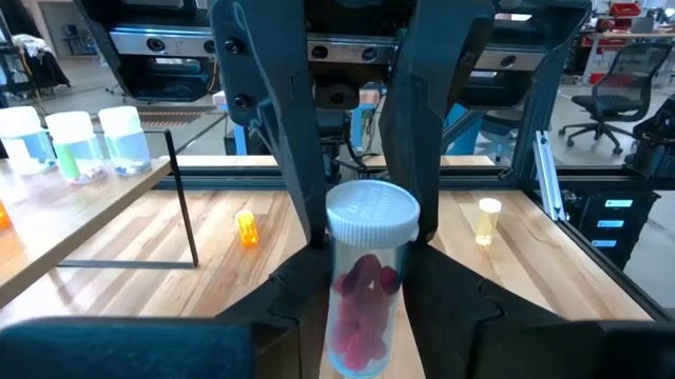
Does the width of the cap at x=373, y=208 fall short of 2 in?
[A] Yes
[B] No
[A]
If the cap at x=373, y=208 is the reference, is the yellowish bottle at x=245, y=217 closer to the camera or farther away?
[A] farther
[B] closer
[A]
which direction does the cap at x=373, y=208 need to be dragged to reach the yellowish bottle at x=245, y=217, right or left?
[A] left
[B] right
[A]
